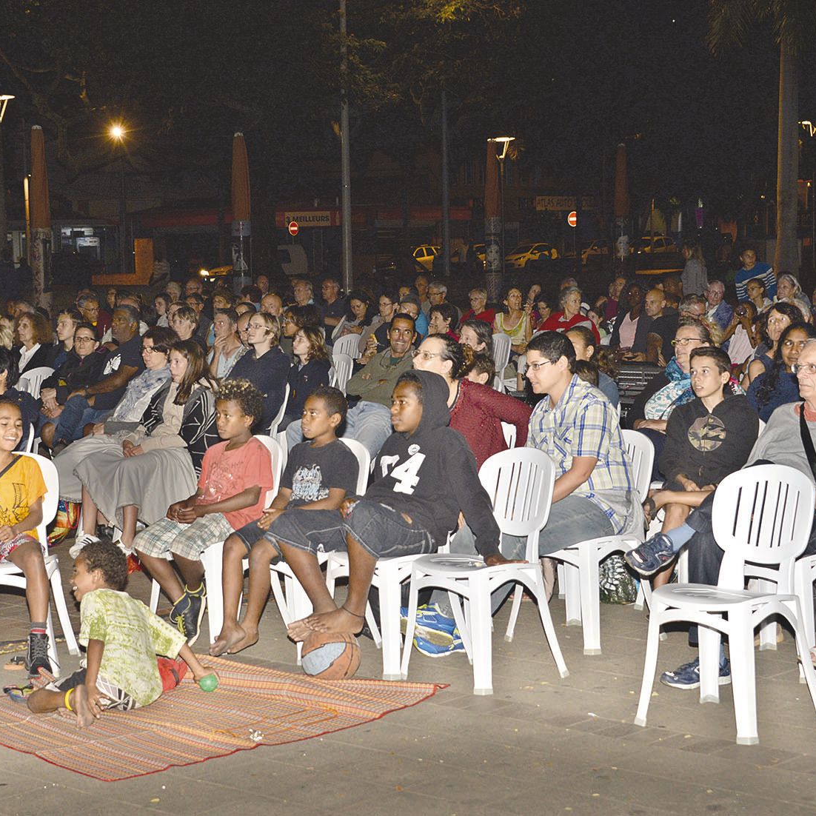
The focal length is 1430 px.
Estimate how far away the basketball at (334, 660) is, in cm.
637.9
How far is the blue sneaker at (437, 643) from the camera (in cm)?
689.8
